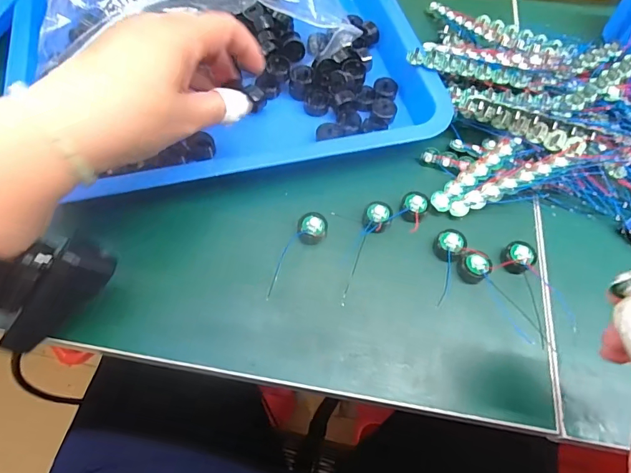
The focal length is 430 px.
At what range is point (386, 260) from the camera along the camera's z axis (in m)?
0.306

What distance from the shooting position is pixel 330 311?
283mm

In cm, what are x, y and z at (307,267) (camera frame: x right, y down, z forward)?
(-0.5, 2.1, 30.0)

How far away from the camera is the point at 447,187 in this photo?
319mm

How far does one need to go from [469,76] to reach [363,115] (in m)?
0.090

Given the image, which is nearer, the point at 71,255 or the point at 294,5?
the point at 71,255

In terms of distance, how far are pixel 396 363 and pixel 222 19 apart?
0.232 metres

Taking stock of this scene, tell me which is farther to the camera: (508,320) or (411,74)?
(411,74)

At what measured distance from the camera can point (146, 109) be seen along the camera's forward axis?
223 millimetres

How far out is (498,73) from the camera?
34.1 cm

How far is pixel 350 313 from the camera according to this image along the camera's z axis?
0.284 m

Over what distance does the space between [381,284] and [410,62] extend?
0.188 meters

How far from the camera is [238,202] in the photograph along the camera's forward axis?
0.333m

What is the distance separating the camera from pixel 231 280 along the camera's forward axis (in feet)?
1.099

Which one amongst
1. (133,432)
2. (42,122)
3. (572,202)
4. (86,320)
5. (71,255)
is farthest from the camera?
(133,432)

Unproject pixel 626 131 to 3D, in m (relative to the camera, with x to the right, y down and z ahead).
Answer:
(0.245, -0.083, 0.336)

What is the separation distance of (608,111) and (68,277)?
1.333 ft

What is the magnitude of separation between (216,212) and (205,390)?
269mm

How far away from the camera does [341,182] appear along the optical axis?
0.350 metres

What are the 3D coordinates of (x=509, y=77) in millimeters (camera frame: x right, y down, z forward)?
(155, -127, 340)

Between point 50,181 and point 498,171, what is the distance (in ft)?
0.965

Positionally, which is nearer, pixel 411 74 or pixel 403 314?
pixel 403 314

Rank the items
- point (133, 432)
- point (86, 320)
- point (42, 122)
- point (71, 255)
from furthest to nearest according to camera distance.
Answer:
point (133, 432) > point (86, 320) > point (71, 255) > point (42, 122)
